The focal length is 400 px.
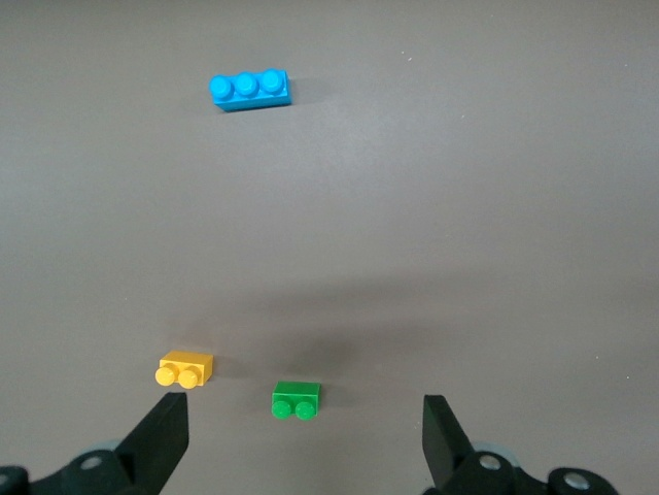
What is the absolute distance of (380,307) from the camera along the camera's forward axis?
0.56m

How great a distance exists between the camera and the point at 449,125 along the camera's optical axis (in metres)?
0.53

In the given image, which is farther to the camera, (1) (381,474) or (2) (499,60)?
(1) (381,474)

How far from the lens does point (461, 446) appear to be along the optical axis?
11.8 centimetres

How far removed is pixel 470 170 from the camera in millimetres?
533

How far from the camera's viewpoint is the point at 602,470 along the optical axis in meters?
0.58

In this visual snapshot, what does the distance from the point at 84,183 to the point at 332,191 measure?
1.137 feet

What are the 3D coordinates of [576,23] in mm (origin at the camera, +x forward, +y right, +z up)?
(504, 310, 291)

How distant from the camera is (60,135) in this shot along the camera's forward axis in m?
0.55

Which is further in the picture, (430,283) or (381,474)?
(381,474)

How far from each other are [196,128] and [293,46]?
16.9 centimetres

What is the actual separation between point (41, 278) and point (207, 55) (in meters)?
0.40

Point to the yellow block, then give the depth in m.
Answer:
[187,367], 0.541 m

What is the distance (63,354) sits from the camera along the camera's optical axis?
23.22 inches

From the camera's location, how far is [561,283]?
54.8 centimetres

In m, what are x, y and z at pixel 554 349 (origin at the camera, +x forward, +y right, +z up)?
(0.561, 0.314, -0.137)

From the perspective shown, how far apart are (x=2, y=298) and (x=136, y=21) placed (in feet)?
1.44

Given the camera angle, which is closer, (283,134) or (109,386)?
(283,134)
